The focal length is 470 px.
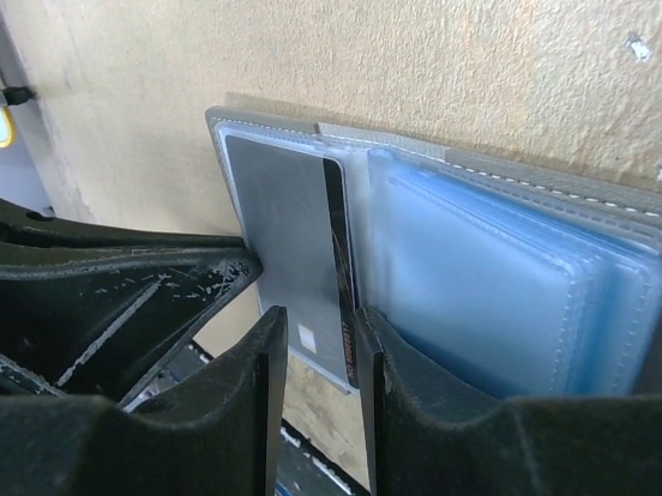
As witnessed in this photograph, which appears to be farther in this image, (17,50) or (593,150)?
(17,50)

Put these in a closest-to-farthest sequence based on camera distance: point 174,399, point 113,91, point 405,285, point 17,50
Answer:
point 174,399 < point 405,285 < point 113,91 < point 17,50

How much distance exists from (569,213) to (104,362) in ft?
0.514

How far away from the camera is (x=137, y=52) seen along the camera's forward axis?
0.713 ft

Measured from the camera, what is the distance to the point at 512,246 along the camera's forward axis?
0.314ft

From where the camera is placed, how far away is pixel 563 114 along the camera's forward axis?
0.084m

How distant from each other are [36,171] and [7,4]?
0.324 metres

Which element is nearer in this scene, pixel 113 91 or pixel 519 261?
pixel 519 261

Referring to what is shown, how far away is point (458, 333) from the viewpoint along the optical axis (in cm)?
11.6

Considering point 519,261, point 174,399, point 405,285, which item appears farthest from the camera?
point 405,285

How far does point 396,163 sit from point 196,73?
0.349 ft

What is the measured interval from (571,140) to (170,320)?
14.3cm

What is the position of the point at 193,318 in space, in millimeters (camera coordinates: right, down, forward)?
(-52, 27, 176)

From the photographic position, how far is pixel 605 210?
3.30 inches

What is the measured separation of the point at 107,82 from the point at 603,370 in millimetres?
277

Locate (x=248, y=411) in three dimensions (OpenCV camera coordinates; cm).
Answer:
(-1.3, 2.7, 7.6)

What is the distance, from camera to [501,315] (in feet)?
0.339

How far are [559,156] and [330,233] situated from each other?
71mm

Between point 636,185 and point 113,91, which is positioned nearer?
point 636,185

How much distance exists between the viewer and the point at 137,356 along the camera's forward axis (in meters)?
0.172

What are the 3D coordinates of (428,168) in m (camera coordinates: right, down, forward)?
(0.023, -0.018, 0.111)

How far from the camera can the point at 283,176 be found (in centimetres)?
14.9

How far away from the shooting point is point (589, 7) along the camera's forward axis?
0.246 ft
